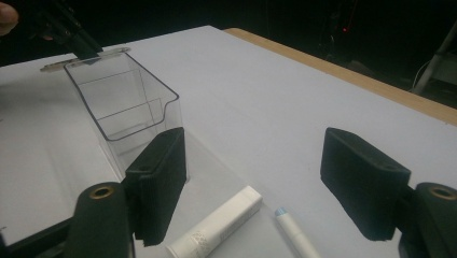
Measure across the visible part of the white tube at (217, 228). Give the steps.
True size ≈ 2.4 cm
Opposite edges: (208, 215), (226, 239)
Size in pixels = √((226 − 208)² + (239 − 215)²) = 30 px
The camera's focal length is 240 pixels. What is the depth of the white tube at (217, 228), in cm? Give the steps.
Distance from the camera = focal length × true size ÷ size in pixels = 240 × 2.4 ÷ 30 = 19.2 cm
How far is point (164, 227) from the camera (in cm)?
7.2
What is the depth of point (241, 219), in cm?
20.1
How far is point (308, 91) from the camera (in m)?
0.40
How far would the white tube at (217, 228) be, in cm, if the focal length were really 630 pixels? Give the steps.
Distance from the camera = focal length × true size ÷ size in pixels = 630 × 2.4 ÷ 30 = 50.4 cm
